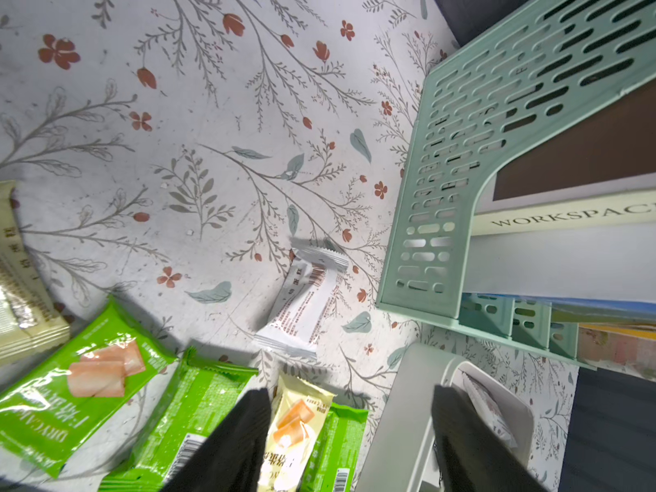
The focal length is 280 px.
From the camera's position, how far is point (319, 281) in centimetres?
21.2

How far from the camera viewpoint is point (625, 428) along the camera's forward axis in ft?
1.603

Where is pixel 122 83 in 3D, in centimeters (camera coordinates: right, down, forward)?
(-12.4, -9.2, 17.6)

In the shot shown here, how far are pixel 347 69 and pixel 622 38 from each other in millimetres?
194

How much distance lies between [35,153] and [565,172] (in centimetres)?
30.2

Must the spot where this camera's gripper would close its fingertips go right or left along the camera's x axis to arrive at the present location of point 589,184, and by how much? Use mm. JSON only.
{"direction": "right", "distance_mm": 144}

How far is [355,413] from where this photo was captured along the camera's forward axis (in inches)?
9.59

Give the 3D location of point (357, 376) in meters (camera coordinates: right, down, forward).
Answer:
(0.029, 0.115, 0.258)

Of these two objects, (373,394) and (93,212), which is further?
(373,394)

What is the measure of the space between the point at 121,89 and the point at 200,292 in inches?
4.96

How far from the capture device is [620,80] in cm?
14.7

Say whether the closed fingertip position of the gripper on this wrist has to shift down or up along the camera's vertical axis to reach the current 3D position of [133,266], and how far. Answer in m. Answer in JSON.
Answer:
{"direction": "up", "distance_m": 0.039}

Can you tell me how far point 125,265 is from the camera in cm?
17.5

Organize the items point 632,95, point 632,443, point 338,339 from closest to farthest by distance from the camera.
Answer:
point 632,95 < point 338,339 < point 632,443

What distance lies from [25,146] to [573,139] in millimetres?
312

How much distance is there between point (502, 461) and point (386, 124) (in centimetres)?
27.7

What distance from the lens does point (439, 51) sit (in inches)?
12.89

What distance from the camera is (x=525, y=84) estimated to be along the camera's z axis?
200mm

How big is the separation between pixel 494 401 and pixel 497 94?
33.3cm

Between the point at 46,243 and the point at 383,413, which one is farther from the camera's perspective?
the point at 383,413

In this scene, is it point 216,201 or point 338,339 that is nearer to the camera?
point 216,201

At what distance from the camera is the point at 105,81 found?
172mm

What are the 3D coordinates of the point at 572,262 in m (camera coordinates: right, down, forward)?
(0.166, 0.011, 0.175)

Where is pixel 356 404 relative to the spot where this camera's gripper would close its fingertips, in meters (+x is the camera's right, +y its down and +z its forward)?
(0.020, 0.087, 0.160)

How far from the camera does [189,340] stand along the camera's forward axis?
19.0 centimetres

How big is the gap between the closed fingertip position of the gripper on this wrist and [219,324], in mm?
134

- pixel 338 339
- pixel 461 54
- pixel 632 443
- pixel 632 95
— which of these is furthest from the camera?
pixel 632 443
